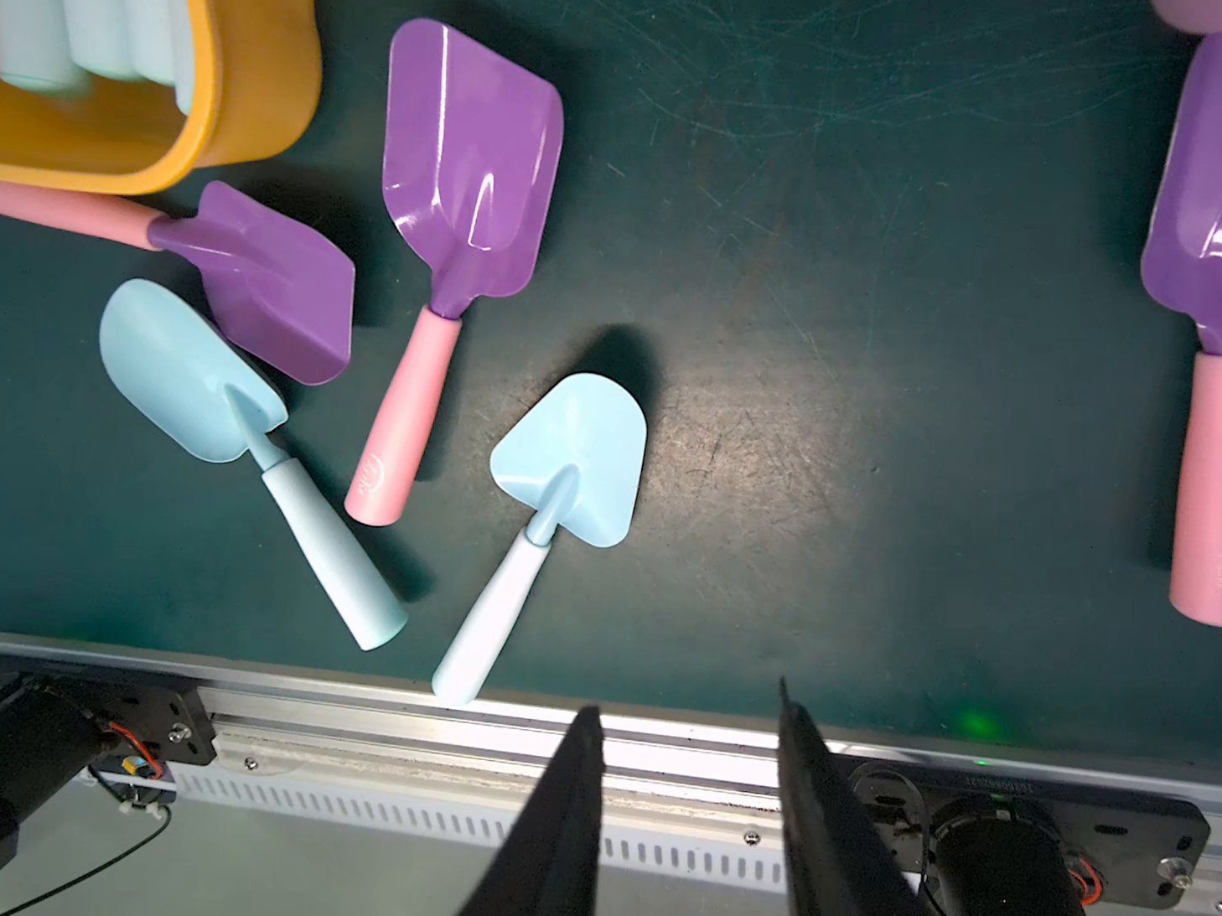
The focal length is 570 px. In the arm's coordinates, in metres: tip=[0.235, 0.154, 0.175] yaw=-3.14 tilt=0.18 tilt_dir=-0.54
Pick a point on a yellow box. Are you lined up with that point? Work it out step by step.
Yellow box: at (111, 139)
Spot straight below the gripper: (742, 405)
Error right in the image ≈ -0.241 m
Error up in the image ≈ 0.098 m
Image right, in the arm's axes = (cos(yaw), sin(yaw)) = (cos(-3.14), sin(-3.14)) = (-1.000, -0.002)
Image up, in the arm's axes = (-sin(yaw), cos(yaw)) = (0.002, -1.000)
Move = error right × image right + error up × image up = -0.241 × (-1.000, -0.002) + 0.098 × (0.002, -1.000) = (0.241, -0.098) m
New position = tip + move = (0.235, 0.154) + (0.241, -0.098) = (0.476, 0.056) m
Length of the move = √(0.241² + (-0.098)²) = 0.260 m
Lined up (within 0.02 m)? 0.260 ≥ 0.02, so no
